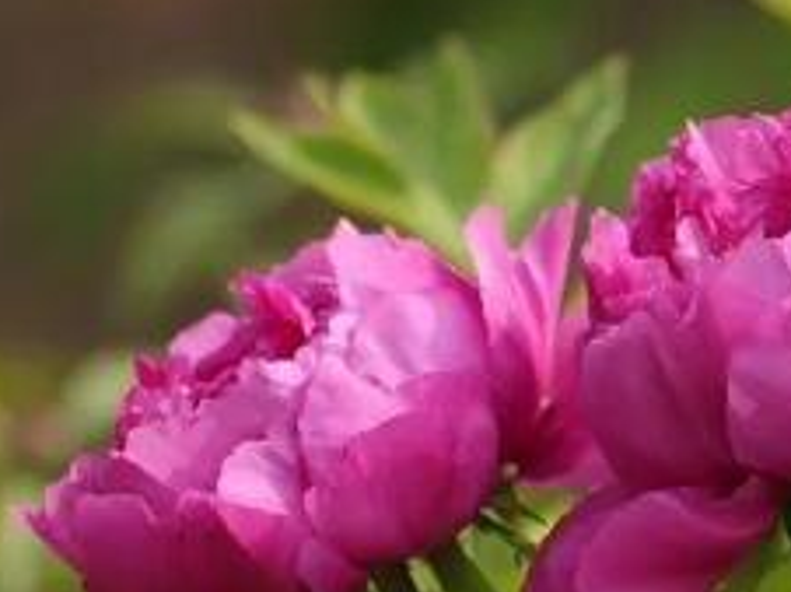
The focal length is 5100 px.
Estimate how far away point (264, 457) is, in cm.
126.9
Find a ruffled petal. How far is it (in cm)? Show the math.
Position in the image: (530, 341)
Endpoints: (495, 211), (547, 478)
Size in the image = √((547 − 495)² + (478 − 211)²) = 272 px
Real size ≈ 6.9 cm
Depth = focal length × real size ÷ size in the image = 5100 × 6.9 ÷ 272 = 129.4 cm
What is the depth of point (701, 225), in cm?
125.7
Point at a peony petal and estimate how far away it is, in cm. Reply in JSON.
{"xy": [169, 558], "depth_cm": 127.1}
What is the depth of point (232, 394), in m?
1.291
